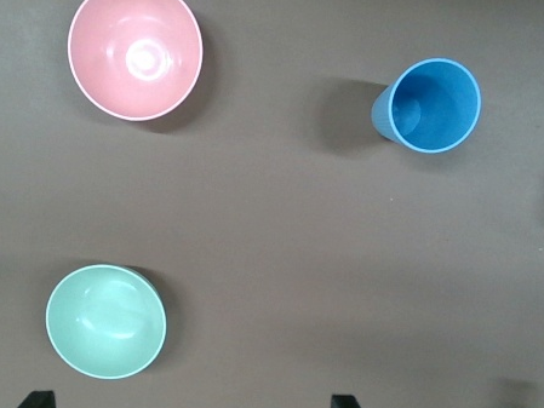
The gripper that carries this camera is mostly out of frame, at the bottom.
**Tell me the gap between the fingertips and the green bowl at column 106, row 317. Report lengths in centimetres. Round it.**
The gap is 43 centimeters.

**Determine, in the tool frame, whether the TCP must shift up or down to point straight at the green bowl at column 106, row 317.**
Move the gripper down.

